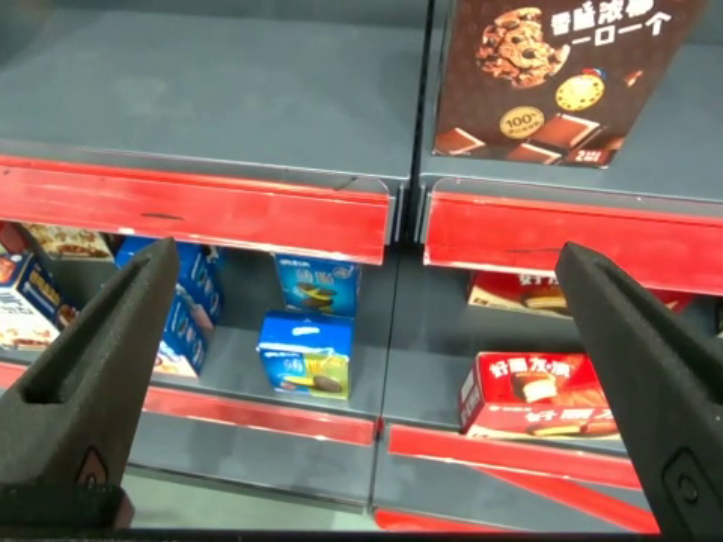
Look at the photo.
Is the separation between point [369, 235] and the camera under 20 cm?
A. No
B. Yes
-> A
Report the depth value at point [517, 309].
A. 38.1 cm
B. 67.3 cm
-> B
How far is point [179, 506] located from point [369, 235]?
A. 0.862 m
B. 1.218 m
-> A
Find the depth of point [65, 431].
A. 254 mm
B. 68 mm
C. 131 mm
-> B
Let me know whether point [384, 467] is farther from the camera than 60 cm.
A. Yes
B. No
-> A
